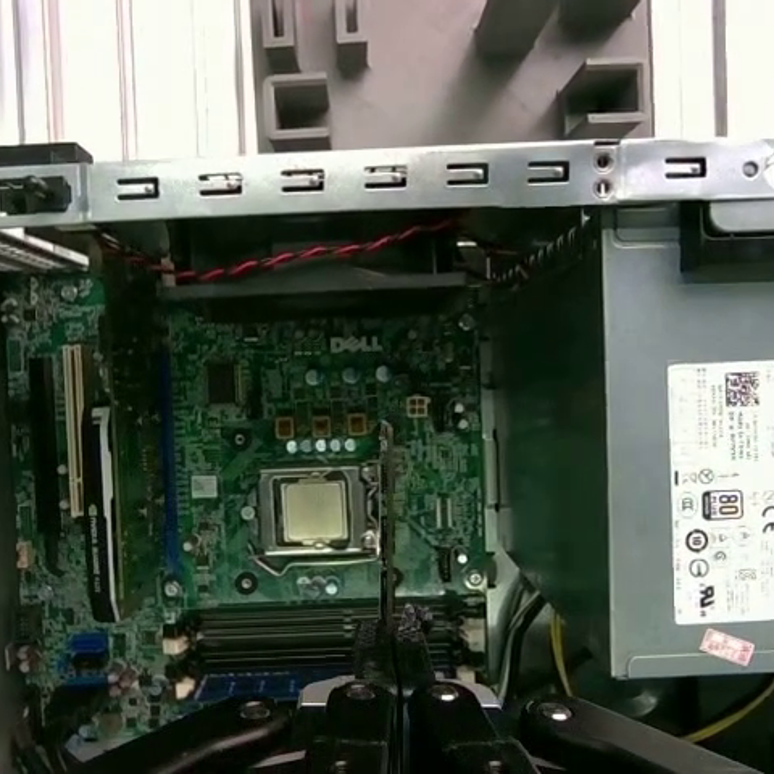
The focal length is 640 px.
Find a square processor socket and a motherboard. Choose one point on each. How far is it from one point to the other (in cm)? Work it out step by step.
Square processor socket: at (310, 507), depth ≈ 32.5 cm
Motherboard: at (202, 499), depth ≈ 33.0 cm
Difference in the image plane ≈ 5.6 cm
Depth difference = 33.0 - 32.5 = 0.5 cm
Total distance = sqrt(difference in the image plane^2 + depth difference^2) = sqrt(5.6^2 + 0.5^2) = 5.6 cm
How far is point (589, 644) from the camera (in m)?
0.207
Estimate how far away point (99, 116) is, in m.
0.337
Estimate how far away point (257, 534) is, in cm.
32.8
